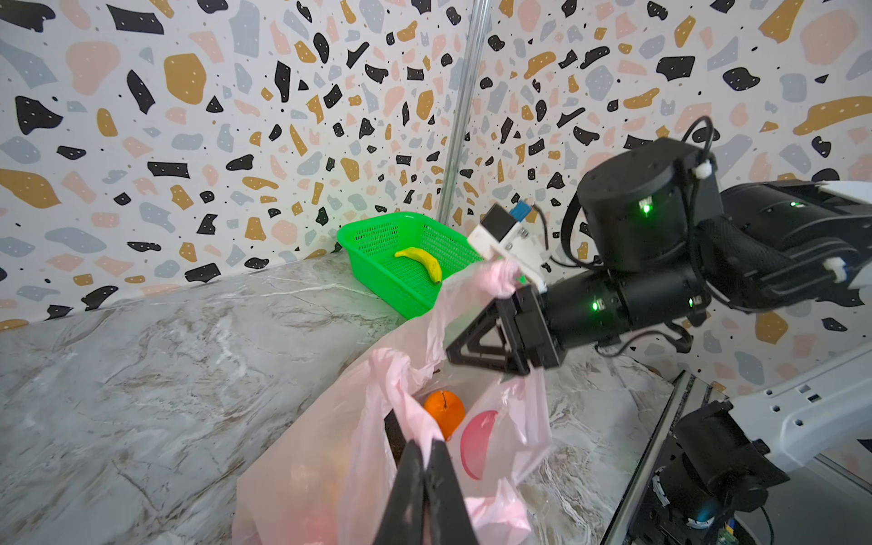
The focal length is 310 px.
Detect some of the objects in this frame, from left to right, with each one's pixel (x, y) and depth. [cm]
- green plastic basket: [371, 244], 74.2 cm
- yellow banana: [432, 266], 73.4 cm
- black object: [652, 230], 19.4 cm

